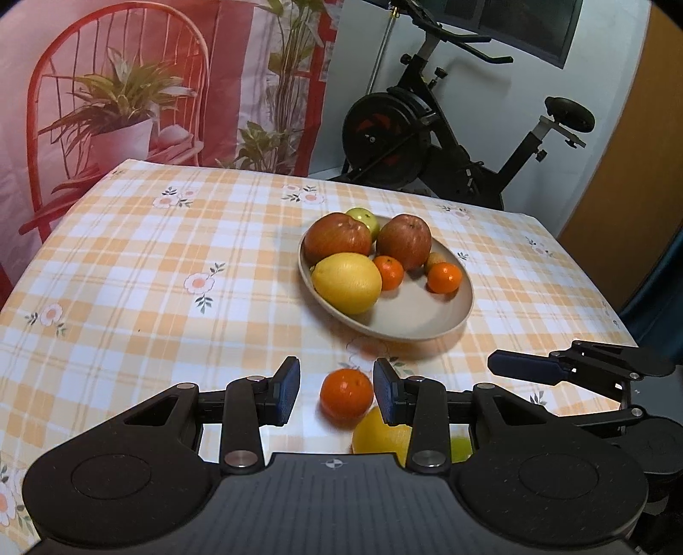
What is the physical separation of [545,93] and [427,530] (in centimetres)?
158.7

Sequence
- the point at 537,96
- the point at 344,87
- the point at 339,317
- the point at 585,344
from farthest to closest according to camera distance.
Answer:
1. the point at 344,87
2. the point at 537,96
3. the point at 339,317
4. the point at 585,344

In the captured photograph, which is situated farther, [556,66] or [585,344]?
[556,66]

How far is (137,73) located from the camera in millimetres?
401

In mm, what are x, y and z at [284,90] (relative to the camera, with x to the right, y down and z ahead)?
(-143, -574, 784)

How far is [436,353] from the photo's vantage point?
0.295 meters

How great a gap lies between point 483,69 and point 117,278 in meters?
1.603

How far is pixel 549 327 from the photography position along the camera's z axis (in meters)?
0.356

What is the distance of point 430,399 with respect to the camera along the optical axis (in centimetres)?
9.1

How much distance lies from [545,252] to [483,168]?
74.5cm

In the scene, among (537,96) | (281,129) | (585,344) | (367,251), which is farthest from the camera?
(537,96)

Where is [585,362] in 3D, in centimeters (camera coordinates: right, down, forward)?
(16.2, 4.7, 15.5)

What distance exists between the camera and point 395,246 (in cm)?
33.6

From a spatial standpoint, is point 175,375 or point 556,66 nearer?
point 175,375

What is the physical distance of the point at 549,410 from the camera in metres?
0.262

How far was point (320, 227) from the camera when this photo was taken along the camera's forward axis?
312 mm

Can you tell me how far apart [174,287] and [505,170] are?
1216 mm

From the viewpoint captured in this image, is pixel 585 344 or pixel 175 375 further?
pixel 175 375

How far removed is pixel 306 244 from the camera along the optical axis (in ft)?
1.052

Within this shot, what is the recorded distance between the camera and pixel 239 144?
2.525 ft

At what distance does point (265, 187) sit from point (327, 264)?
0.252 meters

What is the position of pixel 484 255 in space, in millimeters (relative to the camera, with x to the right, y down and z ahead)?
(229, -52, 447)

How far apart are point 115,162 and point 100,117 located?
0.333 feet
